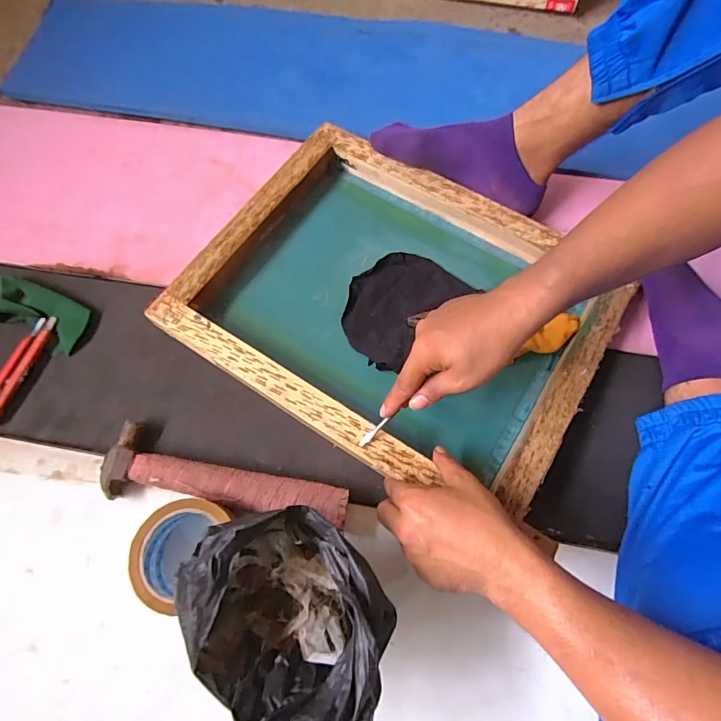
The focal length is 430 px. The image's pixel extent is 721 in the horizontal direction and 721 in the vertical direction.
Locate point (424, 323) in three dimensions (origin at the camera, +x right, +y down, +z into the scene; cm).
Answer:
(6.0, -3.5, 40.6)

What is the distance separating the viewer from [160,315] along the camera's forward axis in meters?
0.51

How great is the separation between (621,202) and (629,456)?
0.975 ft

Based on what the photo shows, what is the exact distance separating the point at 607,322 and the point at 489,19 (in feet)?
2.05

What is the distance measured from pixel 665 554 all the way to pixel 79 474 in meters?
0.59

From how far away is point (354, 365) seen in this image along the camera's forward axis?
1.695ft

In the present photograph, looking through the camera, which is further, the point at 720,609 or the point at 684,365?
the point at 684,365

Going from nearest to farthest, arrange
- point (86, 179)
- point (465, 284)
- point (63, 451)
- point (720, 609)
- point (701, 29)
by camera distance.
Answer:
point (720, 609) → point (701, 29) → point (63, 451) → point (465, 284) → point (86, 179)

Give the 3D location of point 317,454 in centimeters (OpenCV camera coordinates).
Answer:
(-4.8, 10.6, 48.6)

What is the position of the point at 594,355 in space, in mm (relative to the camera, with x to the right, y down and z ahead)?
(266, -6, 490)

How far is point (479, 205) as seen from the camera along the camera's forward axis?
565 mm

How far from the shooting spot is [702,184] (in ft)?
1.07

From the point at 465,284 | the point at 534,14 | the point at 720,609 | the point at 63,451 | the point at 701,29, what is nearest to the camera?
the point at 720,609

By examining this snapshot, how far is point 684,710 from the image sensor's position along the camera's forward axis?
0.845 ft

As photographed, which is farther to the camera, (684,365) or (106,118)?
(106,118)

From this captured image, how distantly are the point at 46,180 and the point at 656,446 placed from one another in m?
0.85

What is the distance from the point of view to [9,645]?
1.346 ft

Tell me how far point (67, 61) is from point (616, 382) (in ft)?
3.17

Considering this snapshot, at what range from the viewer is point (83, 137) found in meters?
0.64

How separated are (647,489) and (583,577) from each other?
111 mm

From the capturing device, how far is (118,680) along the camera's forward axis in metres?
0.40

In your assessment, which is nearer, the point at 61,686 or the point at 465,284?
the point at 61,686

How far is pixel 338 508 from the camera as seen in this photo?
43.5 centimetres
